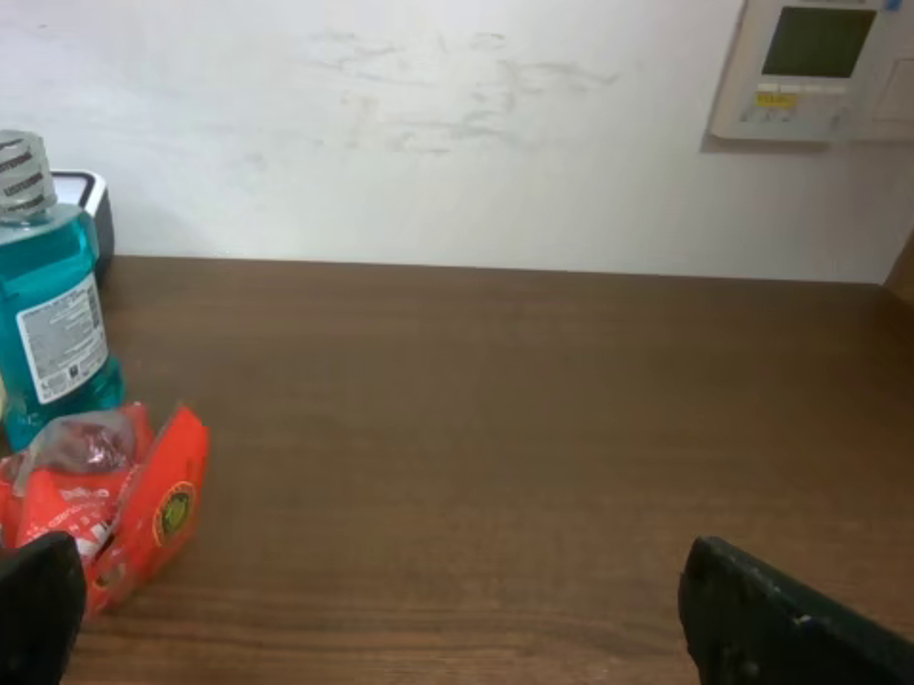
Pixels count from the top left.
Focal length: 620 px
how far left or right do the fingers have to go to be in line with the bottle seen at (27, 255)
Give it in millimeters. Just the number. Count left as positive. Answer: 173
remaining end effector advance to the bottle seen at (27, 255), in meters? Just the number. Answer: 0.216
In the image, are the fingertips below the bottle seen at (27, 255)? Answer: yes
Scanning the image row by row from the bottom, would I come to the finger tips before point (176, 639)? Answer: no
